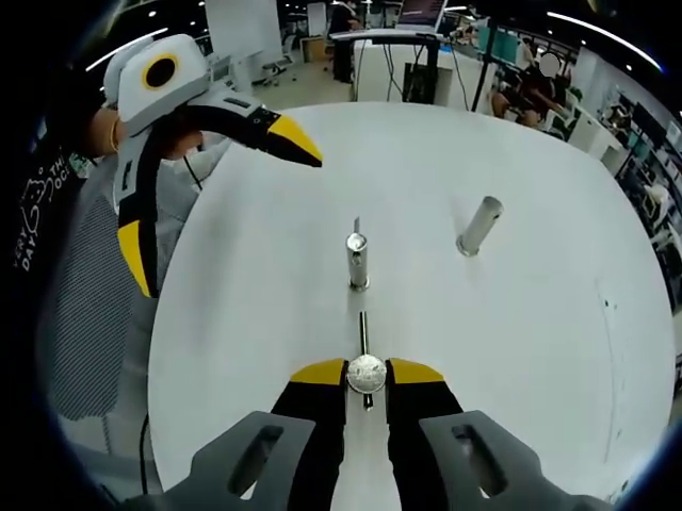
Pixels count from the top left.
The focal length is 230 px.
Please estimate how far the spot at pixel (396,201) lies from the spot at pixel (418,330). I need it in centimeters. 14.2 centimeters
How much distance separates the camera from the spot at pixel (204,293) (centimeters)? 19.4 centimeters
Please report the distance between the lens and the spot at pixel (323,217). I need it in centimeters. 23.5 centimeters
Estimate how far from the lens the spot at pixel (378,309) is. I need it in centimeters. 18.4 centimeters
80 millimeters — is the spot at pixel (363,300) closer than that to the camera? No
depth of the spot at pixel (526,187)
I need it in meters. 0.264 meters
